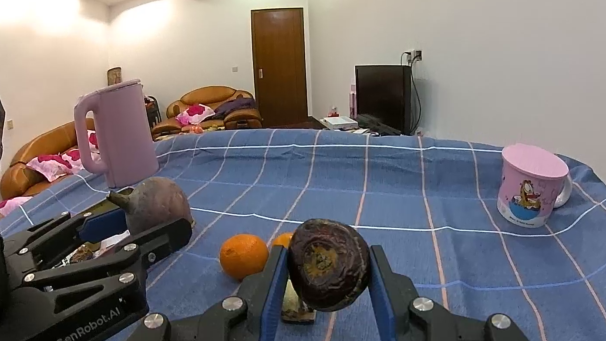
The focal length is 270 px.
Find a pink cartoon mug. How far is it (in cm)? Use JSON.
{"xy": [531, 184], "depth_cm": 24.9}
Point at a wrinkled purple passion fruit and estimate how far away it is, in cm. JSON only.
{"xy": [328, 271], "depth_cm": 10.4}
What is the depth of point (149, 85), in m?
3.505
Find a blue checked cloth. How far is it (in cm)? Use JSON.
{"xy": [409, 189], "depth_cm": 38.4}
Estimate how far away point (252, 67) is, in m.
3.978
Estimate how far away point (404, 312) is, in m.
0.071
